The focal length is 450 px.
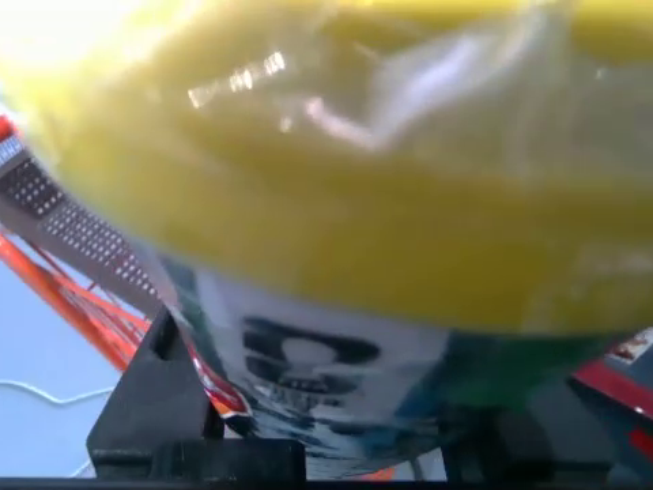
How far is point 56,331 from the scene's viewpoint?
51.95 inches

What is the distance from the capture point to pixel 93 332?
554mm

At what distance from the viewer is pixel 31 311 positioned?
53.40 inches

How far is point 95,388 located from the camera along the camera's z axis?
124.5cm

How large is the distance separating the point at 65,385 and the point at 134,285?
101.2cm

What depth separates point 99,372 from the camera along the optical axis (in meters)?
1.267

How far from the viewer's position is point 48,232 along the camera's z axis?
52.0cm

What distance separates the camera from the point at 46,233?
1.703ft

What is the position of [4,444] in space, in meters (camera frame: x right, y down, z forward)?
(-0.880, 0.546, 1.142)

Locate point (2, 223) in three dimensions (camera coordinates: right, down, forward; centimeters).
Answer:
(-36.3, -2.4, 47.1)

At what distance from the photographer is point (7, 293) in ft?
4.536

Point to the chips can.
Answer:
(313, 162)
